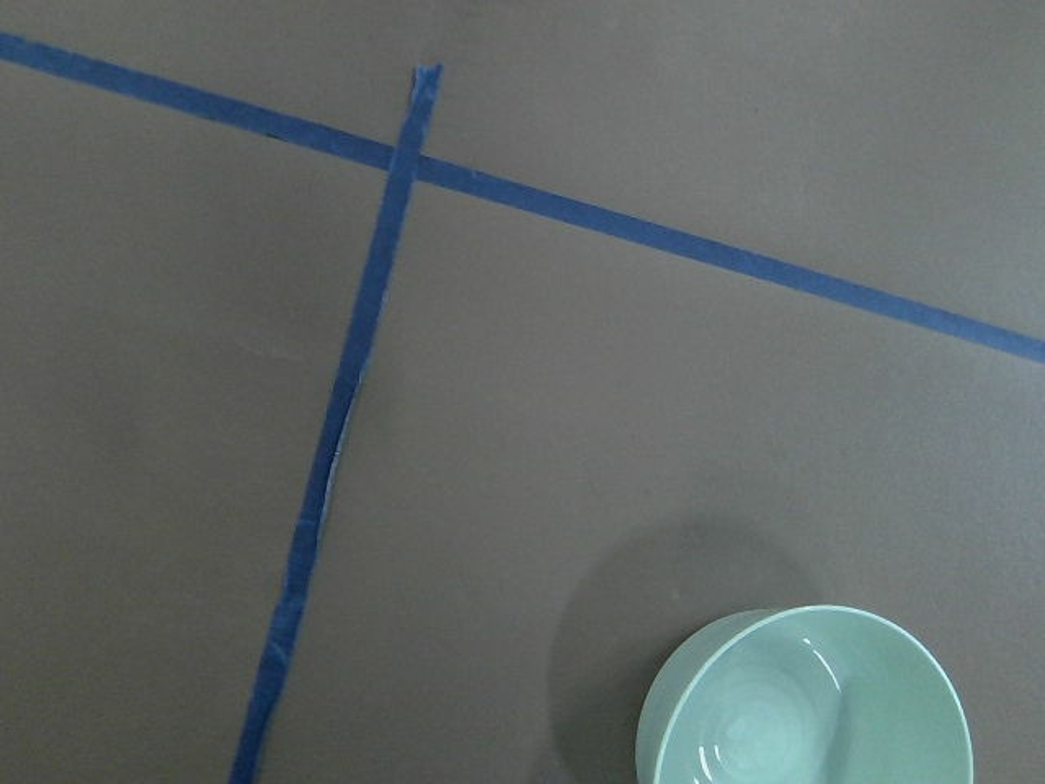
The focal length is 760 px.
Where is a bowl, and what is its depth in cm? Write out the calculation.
Pixel: (804, 694)
Edge pixels: (649, 694), (956, 694)
Apparent span = 956 - 649 = 307 px
True span ≈ 10.7 cm
Depth = focal length * true span / apparent span = 760 * 10.7 / 307 = 26.5 cm
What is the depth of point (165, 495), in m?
0.255
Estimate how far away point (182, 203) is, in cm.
26.3
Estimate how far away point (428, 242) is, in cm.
28.1
